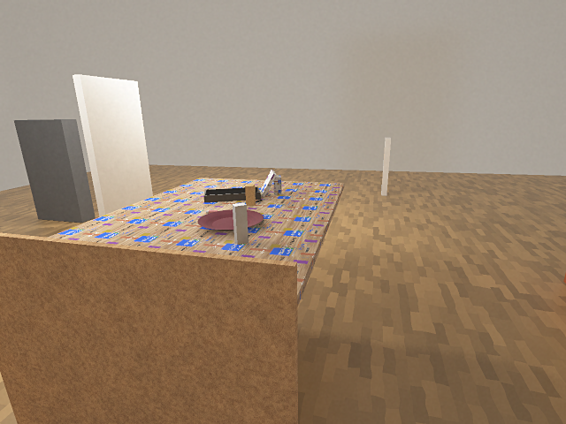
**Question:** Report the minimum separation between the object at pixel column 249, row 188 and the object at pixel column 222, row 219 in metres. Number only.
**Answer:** 0.13

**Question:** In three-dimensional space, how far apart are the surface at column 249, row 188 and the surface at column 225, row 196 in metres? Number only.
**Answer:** 0.17

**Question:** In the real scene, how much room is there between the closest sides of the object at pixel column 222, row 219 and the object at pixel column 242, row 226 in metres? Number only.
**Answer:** 0.06

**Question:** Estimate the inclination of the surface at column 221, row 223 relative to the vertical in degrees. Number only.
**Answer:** 88

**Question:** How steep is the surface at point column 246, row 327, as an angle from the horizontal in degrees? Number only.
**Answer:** 90

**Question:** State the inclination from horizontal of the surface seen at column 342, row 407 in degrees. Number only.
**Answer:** 0

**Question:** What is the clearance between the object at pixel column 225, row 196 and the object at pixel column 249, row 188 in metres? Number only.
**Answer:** 0.06

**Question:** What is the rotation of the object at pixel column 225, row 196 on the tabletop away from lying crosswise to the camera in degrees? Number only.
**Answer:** 9

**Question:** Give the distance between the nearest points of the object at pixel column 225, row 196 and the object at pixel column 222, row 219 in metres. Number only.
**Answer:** 0.22

